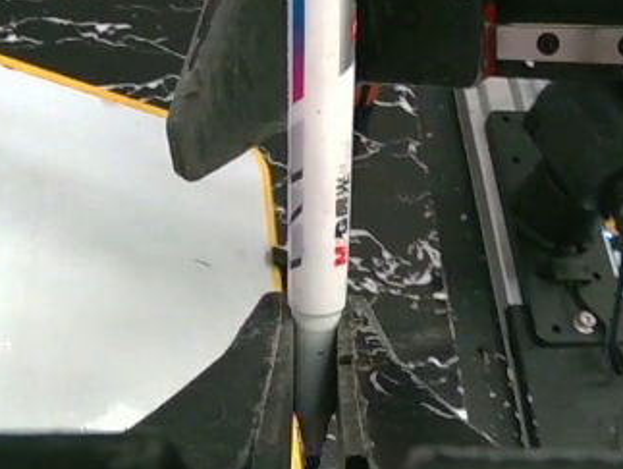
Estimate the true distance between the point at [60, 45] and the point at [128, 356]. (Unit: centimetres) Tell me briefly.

It comes to 31.7 centimeters.

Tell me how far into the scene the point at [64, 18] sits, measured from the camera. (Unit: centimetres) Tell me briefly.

About 61.4 centimeters.

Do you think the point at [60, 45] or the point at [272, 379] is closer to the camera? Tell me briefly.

The point at [272, 379] is the nearer one.

